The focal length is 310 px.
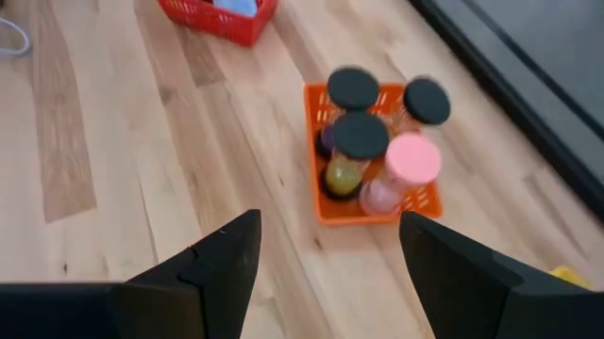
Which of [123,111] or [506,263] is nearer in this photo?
[506,263]

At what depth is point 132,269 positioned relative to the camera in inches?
11.03

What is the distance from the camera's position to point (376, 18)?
1.527 feet

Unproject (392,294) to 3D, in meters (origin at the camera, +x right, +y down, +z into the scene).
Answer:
(0.085, 0.115, 0.289)

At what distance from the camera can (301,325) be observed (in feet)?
0.890

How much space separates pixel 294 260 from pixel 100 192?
20.9 cm

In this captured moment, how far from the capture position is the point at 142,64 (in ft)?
1.278

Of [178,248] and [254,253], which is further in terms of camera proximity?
[178,248]

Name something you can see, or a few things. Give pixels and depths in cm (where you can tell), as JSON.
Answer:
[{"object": "orange basket", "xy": [372, 212]}, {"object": "red basket", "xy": [222, 17], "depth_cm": 38.1}]

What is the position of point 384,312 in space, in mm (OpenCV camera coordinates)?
(76, 129, 281)

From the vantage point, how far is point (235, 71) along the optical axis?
39.7 cm

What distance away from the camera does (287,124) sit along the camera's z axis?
0.366 metres

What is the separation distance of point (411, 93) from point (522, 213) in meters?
0.202

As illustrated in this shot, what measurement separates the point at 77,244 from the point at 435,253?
0.323 meters

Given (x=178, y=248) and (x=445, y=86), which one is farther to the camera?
(x=445, y=86)

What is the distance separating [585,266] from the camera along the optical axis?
1.035 feet

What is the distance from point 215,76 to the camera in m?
0.390

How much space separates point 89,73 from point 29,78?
0.214 feet
